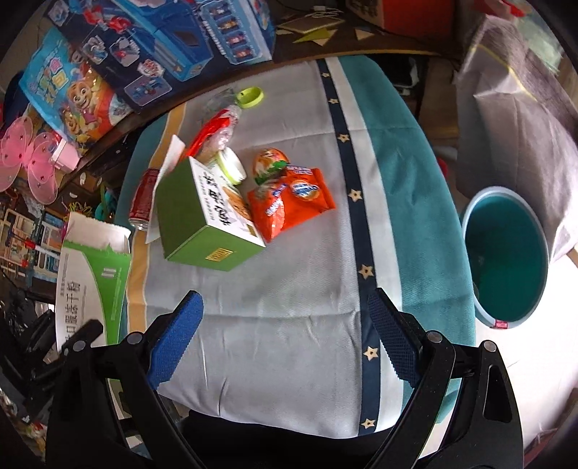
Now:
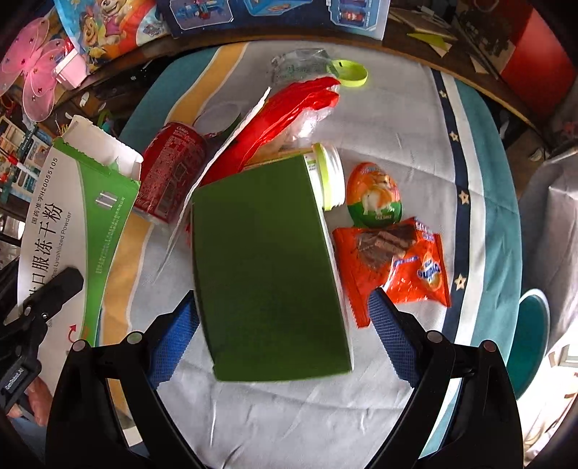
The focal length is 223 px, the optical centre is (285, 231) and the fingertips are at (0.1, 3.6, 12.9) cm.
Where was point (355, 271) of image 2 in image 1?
[257, 210]
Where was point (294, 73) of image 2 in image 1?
[212, 114]
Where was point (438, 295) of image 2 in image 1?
[317, 202]
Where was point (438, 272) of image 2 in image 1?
[316, 189]
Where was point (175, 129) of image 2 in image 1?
[150, 172]
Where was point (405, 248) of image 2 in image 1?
[276, 182]
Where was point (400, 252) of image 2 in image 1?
[274, 185]
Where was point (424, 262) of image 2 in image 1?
[293, 185]
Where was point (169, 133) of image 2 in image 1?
[147, 175]
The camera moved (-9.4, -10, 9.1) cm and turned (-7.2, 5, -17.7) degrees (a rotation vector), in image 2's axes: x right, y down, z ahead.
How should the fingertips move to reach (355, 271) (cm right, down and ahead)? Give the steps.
Match in image 1: (257, 210)
Lens distortion: small
With the camera's turn undone = (257, 210) rotated by (7.2, -5, 17.7) degrees = (249, 170)
Parallax in x = 249 − 355 = -106 px
Pixels from centre = 249 − 285 = -36 px
Depth = (focal length × move right − pixels from centre × move ahead) / parallax = (223 × (-9.4) − (-36) × 9.1) / (-106) = (-2096.2 − (-327.6)) / (-106) = -1768.6 / (-106) = 16.7 cm
Right of the camera ≈ 5.5 cm
Down from the camera ≈ 3.1 cm
Offset = (right, down, depth) − fingertips = (5.5, 3.1, 16.7) − (0.1, 3.6, 12.9) = (5.4, -0.5, 3.8) cm
Would closing now pinch that exact spot? no
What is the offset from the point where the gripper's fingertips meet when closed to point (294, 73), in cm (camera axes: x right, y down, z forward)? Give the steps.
Match in image 1: (212, 114)
Lens distortion: too large to triangulate
Depth ≈ 21.9 cm
Right of the camera ≈ 1.0 cm
Down from the camera ≈ -19.2 cm
Offset = (right, down, depth) − fingertips = (1.0, -19.2, 21.9) − (0.1, 3.6, 12.9) = (0.9, -22.8, 9.0) cm
Would closing now pinch that exact spot? no
